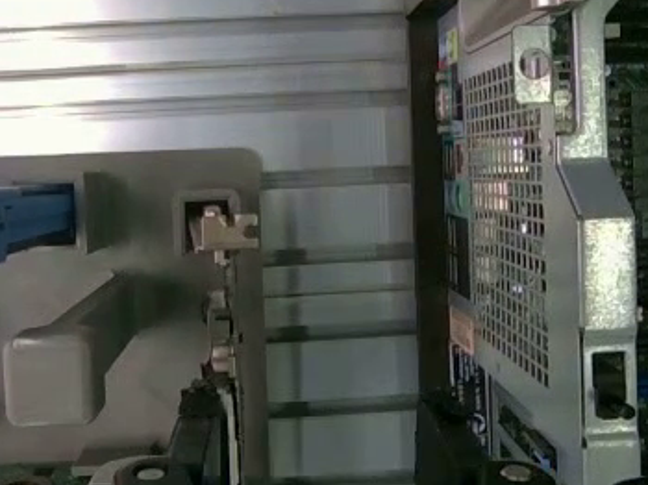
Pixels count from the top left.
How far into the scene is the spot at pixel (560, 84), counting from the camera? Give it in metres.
Its depth is about 0.221 m.
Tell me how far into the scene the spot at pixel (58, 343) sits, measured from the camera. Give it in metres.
0.225 m, roughly.
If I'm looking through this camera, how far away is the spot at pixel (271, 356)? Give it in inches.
It's roughly 14.9 in from the lens.
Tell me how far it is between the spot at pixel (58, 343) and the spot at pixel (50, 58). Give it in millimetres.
About 185 mm.
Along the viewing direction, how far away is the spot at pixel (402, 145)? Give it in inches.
It's roughly 14.6 in from the lens.
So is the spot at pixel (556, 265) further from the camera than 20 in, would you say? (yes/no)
No.
